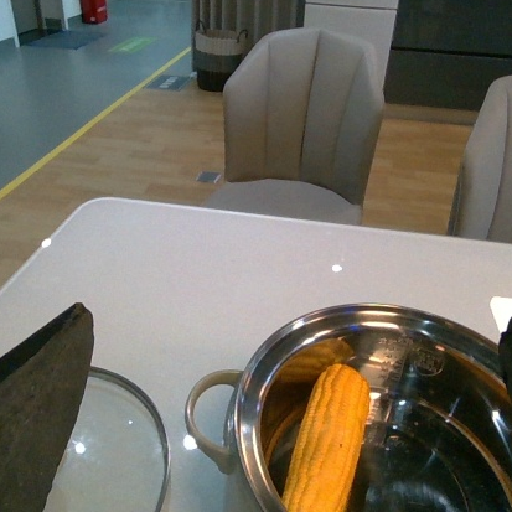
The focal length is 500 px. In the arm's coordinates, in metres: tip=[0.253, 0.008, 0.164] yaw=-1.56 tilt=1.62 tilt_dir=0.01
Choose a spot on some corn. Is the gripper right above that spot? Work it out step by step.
Corn: pixel (329, 436)
Where the gripper would land: below the picture
Gap right in the picture ≈ 0.058 m
Gap up in the picture ≈ 0.165 m
Picture right, in the arm's axes = (cos(yaw), sin(yaw)) = (cos(-1.56), sin(-1.56)) = (0.011, -1.000)
Picture up, in the arm's axes = (-sin(yaw), cos(yaw)) = (1.000, 0.011)
Move = gap right × picture right + gap up × picture up = 0.058 × (0.011, -1.000) + 0.165 × (1.000, 0.011) = (0.166, -0.056) m
New position = tip + move = (0.253, 0.008) + (0.166, -0.056) = (0.419, -0.048) m
Distance to move = √(0.166² + (-0.056)²) = 0.175 m
Lined up (within 0.02 m)? 0.175 ≥ 0.02, so no
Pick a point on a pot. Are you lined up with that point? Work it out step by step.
Pot: pixel (375, 319)
Where the gripper would land: below the picture
Gap right in the picture ≈ 0.107 m
Gap up in the picture ≈ 0.258 m
Picture right, in the arm's axes = (cos(yaw), sin(yaw)) = (cos(-1.56), sin(-1.56)) = (0.011, -1.000)
Picture up, in the arm's axes = (-sin(yaw), cos(yaw)) = (1.000, 0.011)
Move = gap right × picture right + gap up × picture up = 0.107 × (0.011, -1.000) + 0.258 × (1.000, 0.011) = (0.259, -0.104) m
New position = tip + move = (0.253, 0.008) + (0.259, -0.104) = (0.512, -0.096) m
Distance to move = √(0.259² + (-0.104)²) = 0.279 m
Lined up (within 0.02 m)? 0.279 ≥ 0.02, so no
